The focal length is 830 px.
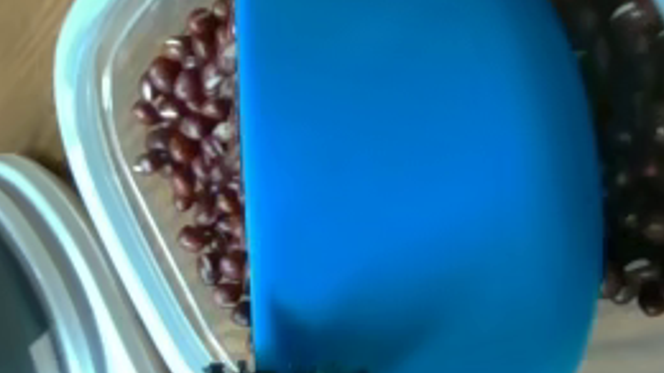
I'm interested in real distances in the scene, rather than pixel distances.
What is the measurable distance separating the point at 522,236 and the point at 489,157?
0.011 meters

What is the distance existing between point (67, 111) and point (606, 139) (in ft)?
0.394

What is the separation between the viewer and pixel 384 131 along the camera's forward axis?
0.111 m

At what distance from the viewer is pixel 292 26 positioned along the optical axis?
0.114 meters

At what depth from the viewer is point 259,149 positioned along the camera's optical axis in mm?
107

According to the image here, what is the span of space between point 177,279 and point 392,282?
0.344 feet

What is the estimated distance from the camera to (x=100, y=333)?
360 millimetres

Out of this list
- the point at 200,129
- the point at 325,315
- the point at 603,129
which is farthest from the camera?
the point at 200,129

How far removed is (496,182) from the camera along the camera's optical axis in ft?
0.369

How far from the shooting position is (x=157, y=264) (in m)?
0.202

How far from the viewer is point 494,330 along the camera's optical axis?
11.2 cm

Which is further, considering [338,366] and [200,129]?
[200,129]

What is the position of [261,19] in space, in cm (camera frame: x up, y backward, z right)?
(2.3, -11.3, -1.0)

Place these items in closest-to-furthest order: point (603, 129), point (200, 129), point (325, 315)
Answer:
1. point (325, 315)
2. point (603, 129)
3. point (200, 129)

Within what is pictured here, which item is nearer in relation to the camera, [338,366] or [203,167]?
[338,366]

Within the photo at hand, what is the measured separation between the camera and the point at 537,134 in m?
0.116

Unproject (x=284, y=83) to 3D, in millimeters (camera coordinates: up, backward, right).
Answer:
(14, -110, -6)

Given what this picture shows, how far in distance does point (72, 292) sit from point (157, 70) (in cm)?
19.3

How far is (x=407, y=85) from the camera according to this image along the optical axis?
0.373ft

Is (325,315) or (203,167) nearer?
(325,315)

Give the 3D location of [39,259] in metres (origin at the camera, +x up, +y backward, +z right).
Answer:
(-0.031, -0.349, -0.124)

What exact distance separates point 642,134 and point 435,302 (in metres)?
0.048
